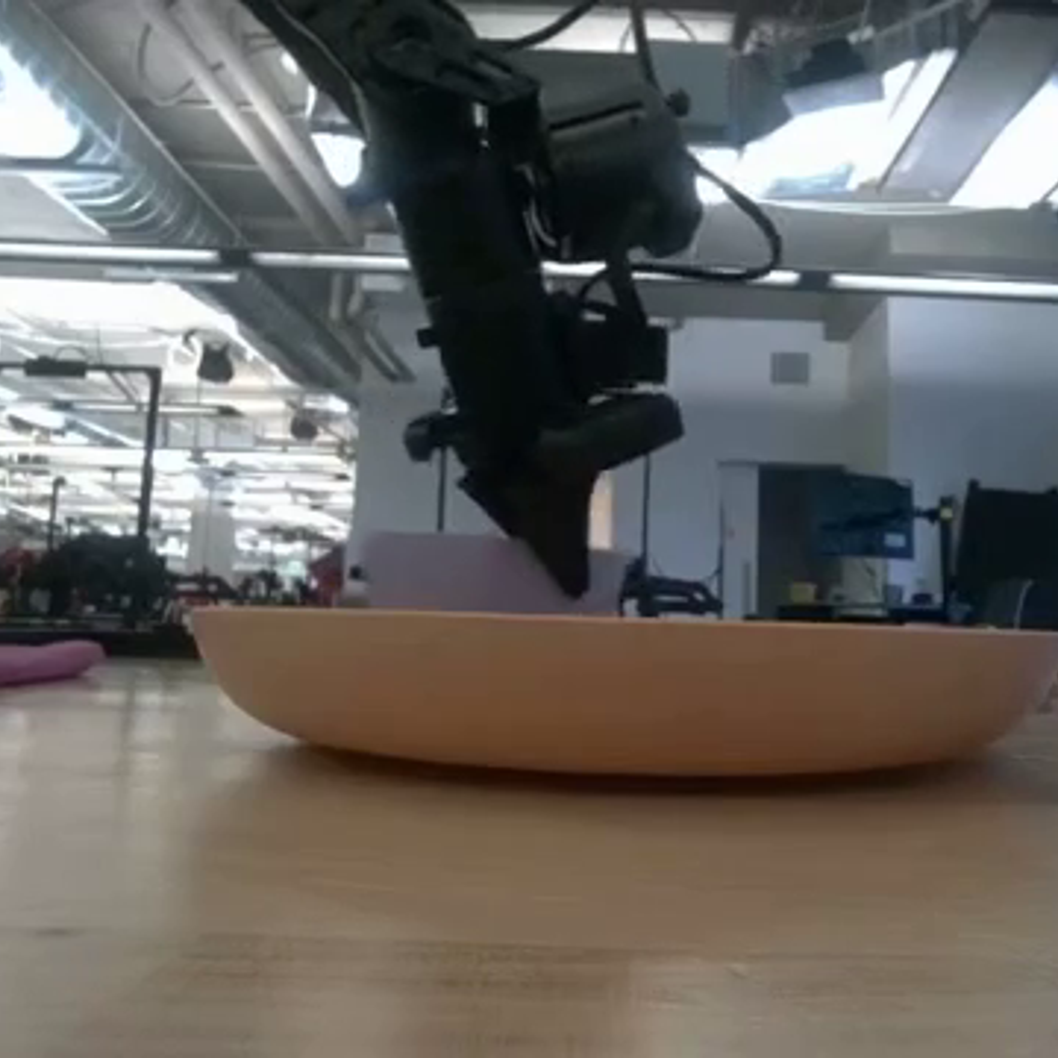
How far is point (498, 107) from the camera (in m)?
0.41
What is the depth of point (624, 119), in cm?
42.7
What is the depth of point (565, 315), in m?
0.44
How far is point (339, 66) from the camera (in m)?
0.41
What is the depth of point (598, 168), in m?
0.42
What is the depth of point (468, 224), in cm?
40.9
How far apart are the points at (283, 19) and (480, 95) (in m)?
0.10
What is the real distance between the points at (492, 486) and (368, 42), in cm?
19.8
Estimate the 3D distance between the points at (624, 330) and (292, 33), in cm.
19.8
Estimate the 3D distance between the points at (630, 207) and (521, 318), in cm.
6.9
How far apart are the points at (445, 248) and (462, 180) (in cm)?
2.9
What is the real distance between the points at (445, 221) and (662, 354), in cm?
12.5
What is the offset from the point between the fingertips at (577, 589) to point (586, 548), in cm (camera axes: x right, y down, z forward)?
0.5, -2.1, -1.2
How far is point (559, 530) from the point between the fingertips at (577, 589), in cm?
4.0
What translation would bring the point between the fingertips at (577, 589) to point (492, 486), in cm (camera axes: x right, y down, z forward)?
-4.0, -5.1, -2.4
